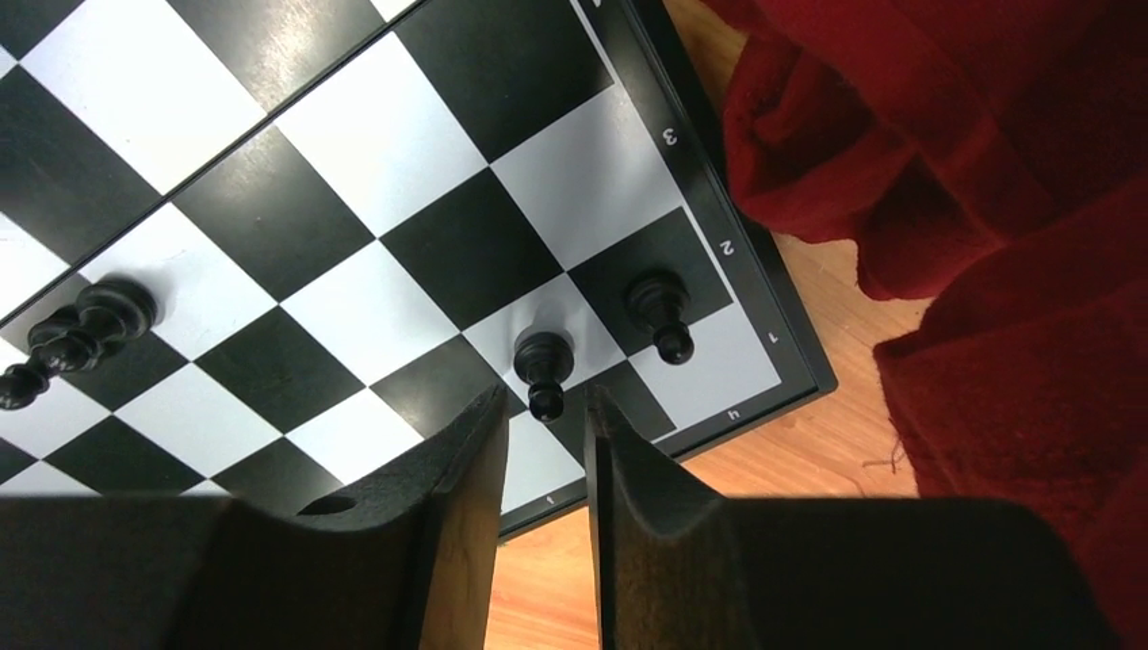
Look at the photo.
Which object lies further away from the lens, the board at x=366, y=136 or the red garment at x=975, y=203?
The board

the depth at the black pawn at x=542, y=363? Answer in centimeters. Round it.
15 cm

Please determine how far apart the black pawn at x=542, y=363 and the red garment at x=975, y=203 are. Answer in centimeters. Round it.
9 cm

